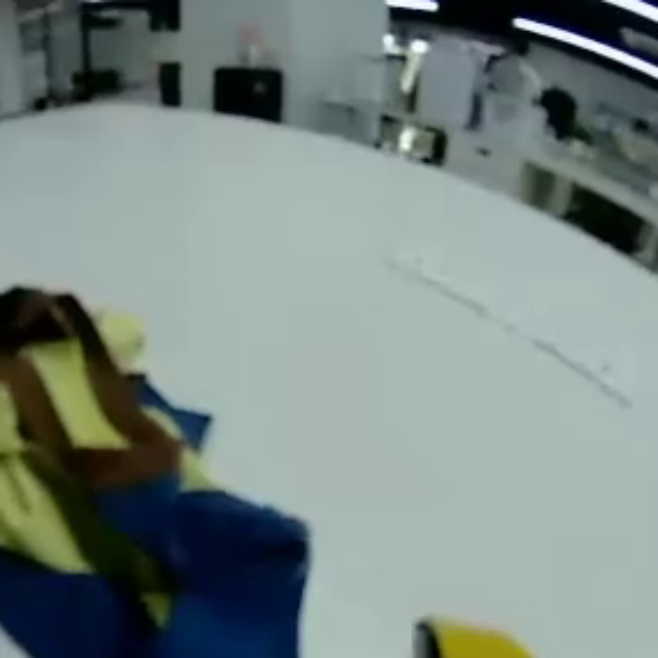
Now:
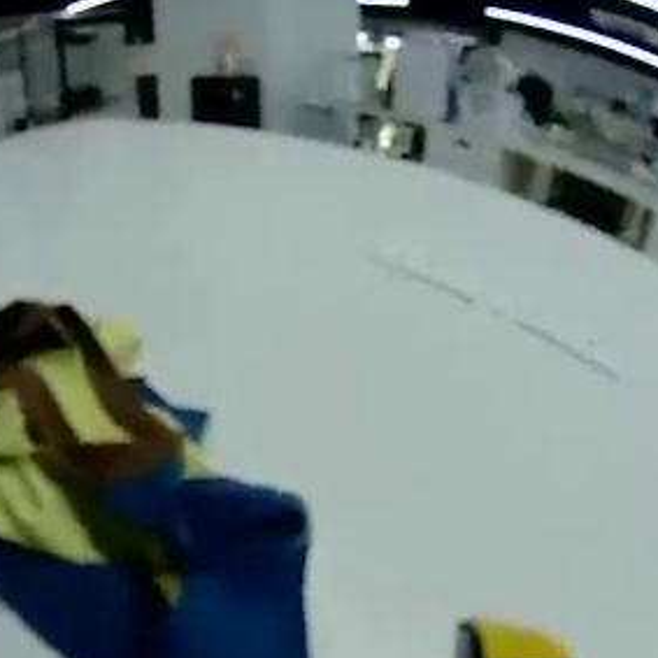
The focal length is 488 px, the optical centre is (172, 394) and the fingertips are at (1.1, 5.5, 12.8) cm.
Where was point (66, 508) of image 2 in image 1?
[54, 512]
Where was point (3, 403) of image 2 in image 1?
out of view
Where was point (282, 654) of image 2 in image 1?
out of view
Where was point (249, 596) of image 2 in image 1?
[242, 622]
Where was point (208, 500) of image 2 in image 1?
[204, 516]
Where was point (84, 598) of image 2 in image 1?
[69, 610]
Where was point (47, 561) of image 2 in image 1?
[31, 567]
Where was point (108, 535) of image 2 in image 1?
[96, 545]
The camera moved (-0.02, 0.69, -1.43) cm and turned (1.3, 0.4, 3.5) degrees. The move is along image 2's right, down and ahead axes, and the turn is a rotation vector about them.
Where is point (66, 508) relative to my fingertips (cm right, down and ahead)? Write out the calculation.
Same point in image 1: (54, 512)
Lens distortion: small
Without the rotation = (54, 512) rotated by (-1.3, -0.4, -3.5) degrees = (58, 531)
Parallax in y = 531 - 508 = 23 px
Pixels from centre = 531 - 394 = 137 px
Depth = (focal length × move down - pixels from centre × move ahead) / parallax = (488 × 0.69 - 137 × (-1.43)) / 23 = (336.72 - (-195.91)) / 23 = 532.63 / 23 = 23.2 cm
Right of the camera ≈ -5.2 cm
Down from the camera ≈ 5.6 cm
From the fingertips = (right, down, depth) - fingertips = (-5.2, 5.6, 23.2) - (1.1, 5.5, 12.8) = (-6.3, 0.1, 10.4) cm
Between the fingers? no
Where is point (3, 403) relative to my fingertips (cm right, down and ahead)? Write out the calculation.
Same point in image 1: out of view, so can't triangulate
Depth by eye ≈ 24.0 cm
Right of the camera ≈ -8.7 cm
Down from the camera ≈ 0.4 cm
From the fingertips = (right, down, depth) - fingertips = (-8.7, 0.4, 24.0) - (1.1, 5.5, 12.8) = (-9.8, -5.1, 11.2) cm
Between the fingers? no
